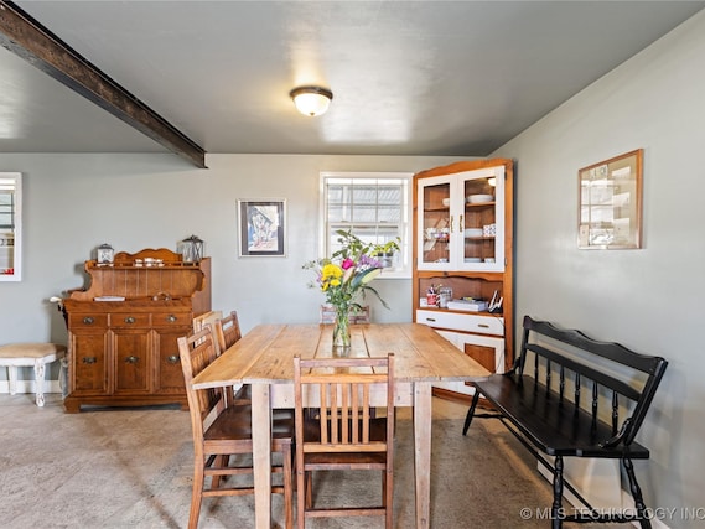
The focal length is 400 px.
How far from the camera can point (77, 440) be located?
2.93 m

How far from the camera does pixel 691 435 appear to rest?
170cm

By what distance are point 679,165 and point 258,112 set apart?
2478 millimetres

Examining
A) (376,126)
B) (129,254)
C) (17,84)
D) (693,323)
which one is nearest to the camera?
(693,323)

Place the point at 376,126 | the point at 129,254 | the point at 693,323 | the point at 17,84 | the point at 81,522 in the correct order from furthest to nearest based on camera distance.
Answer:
the point at 129,254, the point at 376,126, the point at 17,84, the point at 81,522, the point at 693,323

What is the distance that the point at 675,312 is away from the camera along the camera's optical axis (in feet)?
5.84

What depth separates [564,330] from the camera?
2570 mm

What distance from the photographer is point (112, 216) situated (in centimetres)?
397

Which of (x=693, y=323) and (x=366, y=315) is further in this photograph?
(x=366, y=315)

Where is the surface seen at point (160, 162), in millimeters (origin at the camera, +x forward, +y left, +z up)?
(3974, 1935, 1023)

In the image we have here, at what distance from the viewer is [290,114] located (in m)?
2.89

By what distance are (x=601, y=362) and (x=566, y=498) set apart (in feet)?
2.57

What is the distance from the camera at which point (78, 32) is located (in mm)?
1816

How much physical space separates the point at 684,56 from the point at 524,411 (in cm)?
186

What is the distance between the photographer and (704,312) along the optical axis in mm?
1645

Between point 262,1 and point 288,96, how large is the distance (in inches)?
37.5

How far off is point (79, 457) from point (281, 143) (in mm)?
2870

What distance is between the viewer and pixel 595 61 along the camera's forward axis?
210 cm

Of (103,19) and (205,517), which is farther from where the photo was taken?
(205,517)

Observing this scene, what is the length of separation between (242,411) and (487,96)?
2457 mm

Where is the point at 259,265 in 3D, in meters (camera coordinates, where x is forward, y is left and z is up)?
(4.05, 0.95, -0.01)

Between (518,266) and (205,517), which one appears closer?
(205,517)

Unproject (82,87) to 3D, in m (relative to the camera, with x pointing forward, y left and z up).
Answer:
(2.10, 1.44, 0.94)
